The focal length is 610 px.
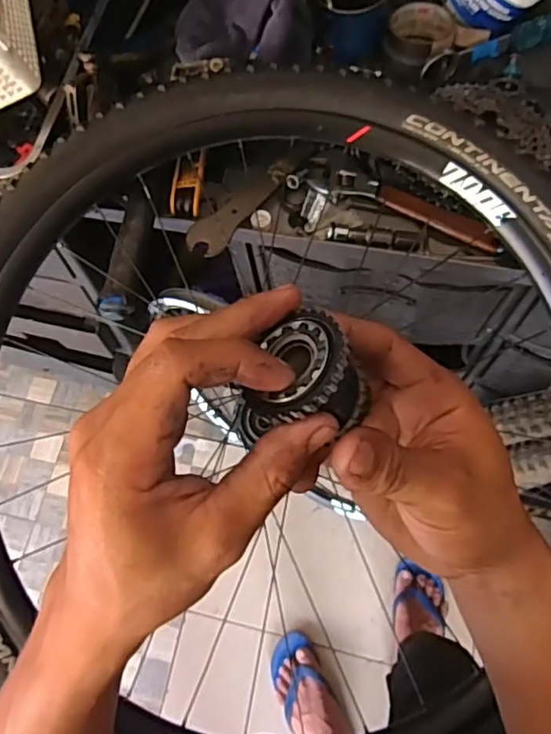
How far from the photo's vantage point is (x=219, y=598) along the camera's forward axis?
1.35m

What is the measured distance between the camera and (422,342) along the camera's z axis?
2.849 feet

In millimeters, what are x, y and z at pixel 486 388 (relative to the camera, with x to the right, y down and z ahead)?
(363, 32, 1061)

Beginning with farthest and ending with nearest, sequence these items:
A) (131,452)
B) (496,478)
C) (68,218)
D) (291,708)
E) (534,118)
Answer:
(291,708) → (534,118) → (68,218) → (496,478) → (131,452)

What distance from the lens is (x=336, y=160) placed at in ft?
2.30

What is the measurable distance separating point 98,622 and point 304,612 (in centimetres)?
118.5

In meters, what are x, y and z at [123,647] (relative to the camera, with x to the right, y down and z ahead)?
(-0.061, 0.110, 0.259)

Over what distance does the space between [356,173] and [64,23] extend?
1.364 ft

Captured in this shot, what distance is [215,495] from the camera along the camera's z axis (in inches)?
9.45

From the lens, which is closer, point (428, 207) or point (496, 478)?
point (496, 478)

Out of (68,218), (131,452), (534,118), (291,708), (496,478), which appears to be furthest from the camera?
(291,708)

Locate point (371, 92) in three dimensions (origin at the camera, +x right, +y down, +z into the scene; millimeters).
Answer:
(98, -280, 585)

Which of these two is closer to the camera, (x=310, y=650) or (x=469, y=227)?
(x=469, y=227)

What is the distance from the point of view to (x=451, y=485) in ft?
0.89

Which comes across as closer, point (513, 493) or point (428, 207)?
point (513, 493)

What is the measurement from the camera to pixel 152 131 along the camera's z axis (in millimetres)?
601

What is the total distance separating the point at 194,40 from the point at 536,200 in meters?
0.42

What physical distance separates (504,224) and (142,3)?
56.9 centimetres

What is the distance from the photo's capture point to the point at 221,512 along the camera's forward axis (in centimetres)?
23.8

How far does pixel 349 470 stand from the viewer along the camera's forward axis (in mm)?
245

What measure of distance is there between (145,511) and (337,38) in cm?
69.2

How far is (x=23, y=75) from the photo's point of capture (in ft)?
1.90

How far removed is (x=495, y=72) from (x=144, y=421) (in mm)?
714
